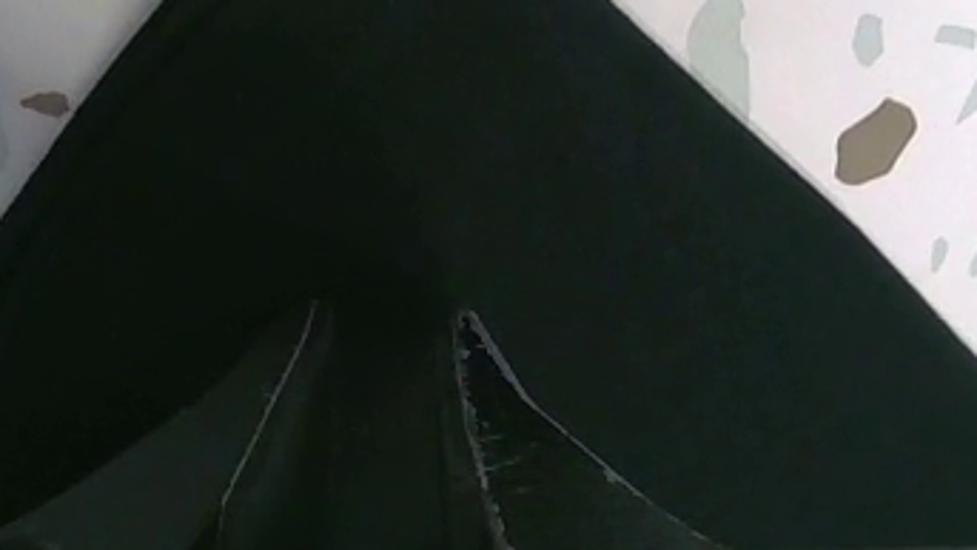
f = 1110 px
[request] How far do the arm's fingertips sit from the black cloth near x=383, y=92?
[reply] 3.1 cm
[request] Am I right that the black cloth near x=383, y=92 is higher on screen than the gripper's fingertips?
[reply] yes
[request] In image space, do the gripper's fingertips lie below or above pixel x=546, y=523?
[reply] above
